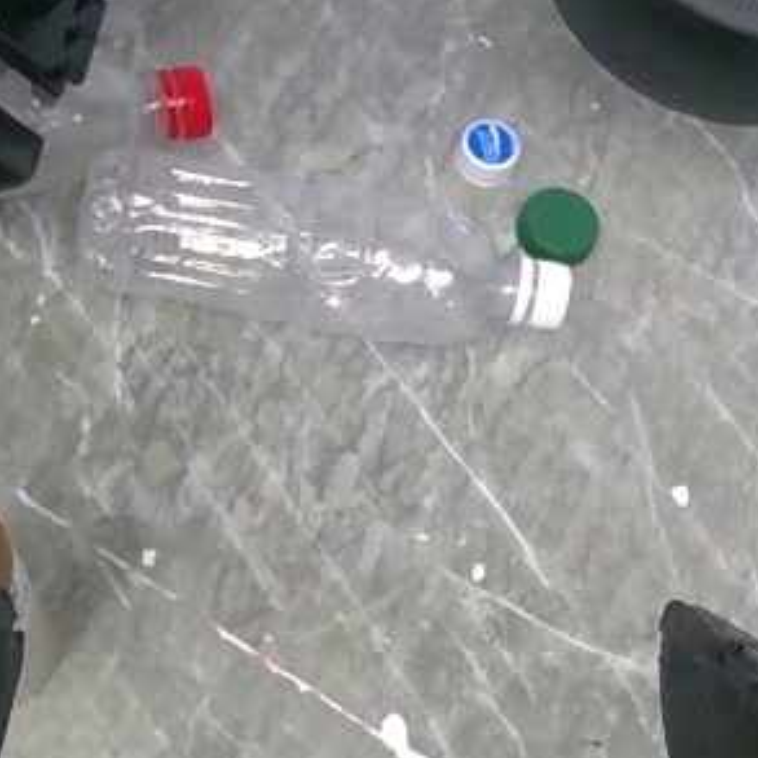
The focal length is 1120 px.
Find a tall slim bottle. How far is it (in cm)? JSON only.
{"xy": [309, 254], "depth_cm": 50.8}
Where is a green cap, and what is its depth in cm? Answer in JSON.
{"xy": [554, 223], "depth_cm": 55.2}
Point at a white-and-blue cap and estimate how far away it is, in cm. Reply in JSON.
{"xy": [485, 148], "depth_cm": 55.5}
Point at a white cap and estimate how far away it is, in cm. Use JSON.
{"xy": [541, 293], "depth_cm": 50.3}
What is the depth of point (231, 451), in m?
0.495
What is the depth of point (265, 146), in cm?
54.9
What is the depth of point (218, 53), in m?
0.563
